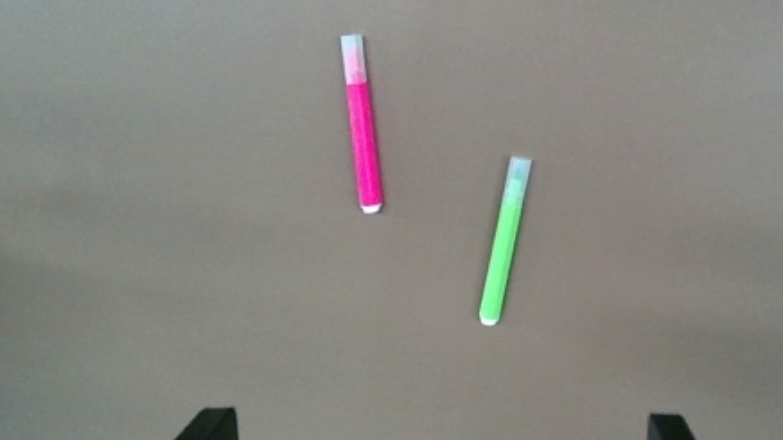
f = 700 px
Scanning the picture left to right like English text, which would you reach first, the green pen seen at x=505, y=243 or the magenta pen seen at x=363, y=126? The magenta pen
A gripper sweeps horizontally across the image from the left edge to the right edge. Which does it pass first, the magenta pen seen at x=363, y=126 or the green pen seen at x=505, y=243? The magenta pen
If the photo were flipped upside down, which of the green pen seen at x=505, y=243 or the magenta pen seen at x=363, y=126 would end up nearer the top edge? The green pen
